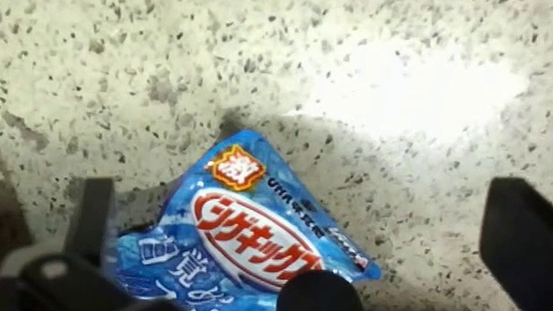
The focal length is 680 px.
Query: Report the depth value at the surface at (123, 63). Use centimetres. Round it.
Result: 26
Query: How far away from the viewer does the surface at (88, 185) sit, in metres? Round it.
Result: 0.14
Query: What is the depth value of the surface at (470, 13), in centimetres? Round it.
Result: 27
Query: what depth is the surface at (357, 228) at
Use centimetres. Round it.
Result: 31
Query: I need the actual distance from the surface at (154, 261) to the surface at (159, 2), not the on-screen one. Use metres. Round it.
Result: 0.10
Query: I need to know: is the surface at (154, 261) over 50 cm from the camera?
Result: no
